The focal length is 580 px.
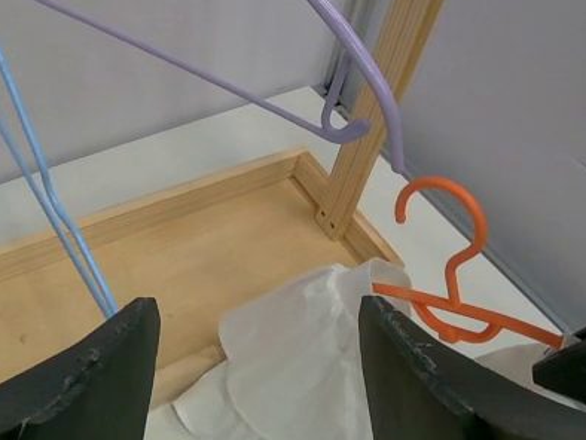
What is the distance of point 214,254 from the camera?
73.3 cm

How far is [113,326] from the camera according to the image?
0.118m

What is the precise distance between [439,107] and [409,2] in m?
0.365

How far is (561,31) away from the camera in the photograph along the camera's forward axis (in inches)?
27.57

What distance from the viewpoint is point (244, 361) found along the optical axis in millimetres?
536

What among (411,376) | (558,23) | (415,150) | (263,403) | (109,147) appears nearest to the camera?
(411,376)

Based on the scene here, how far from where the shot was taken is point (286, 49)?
896mm

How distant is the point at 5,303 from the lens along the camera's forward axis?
63.3 cm

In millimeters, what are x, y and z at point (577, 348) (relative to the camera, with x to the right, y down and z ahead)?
(149, 67, 310)

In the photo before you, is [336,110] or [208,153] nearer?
[208,153]

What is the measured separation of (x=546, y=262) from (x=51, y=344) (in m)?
0.658

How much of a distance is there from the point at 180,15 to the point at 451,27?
0.366 metres

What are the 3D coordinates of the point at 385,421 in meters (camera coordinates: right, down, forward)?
(0.019, 0.042, 0.121)

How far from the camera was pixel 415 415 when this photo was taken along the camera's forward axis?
0.098 meters

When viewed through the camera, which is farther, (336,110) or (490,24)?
(336,110)

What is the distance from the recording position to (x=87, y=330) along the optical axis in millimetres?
632

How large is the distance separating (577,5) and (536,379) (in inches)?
20.11

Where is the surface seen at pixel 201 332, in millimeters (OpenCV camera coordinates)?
(-105, 127, 657)

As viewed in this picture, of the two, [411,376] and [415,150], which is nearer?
[411,376]

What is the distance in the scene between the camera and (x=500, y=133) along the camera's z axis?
0.816 metres

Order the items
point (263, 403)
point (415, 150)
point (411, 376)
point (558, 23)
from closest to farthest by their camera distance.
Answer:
1. point (411, 376)
2. point (263, 403)
3. point (558, 23)
4. point (415, 150)

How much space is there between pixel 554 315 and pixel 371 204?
0.300m

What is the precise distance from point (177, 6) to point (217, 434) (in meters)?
0.507
